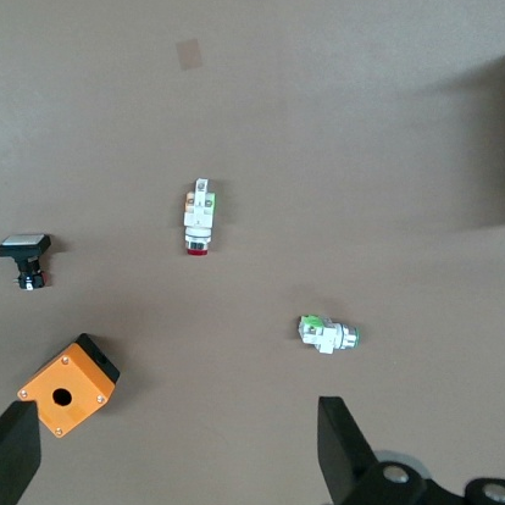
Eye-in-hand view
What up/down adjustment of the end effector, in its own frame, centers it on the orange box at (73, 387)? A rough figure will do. down 14 cm
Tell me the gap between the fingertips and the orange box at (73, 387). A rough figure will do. 40 cm
